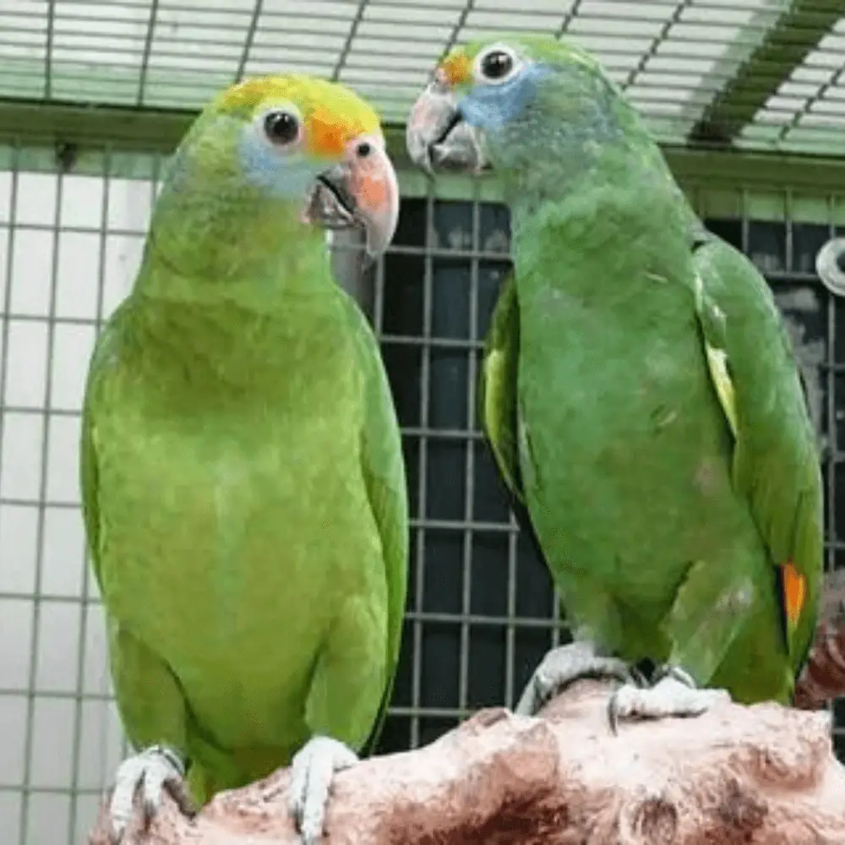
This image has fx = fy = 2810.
Find the true width of the parrot with blue forehead at <635, 395>. Answer in a sentence.
To grasp the parrot with blue forehead at <635, 395>, the gripper must open about 107 mm.

What is the distance between the camera and the parrot with blue forehead at <635, 395>? Answer in a sentence.
The scene depth at the parrot with blue forehead at <635, 395> is 950 mm.

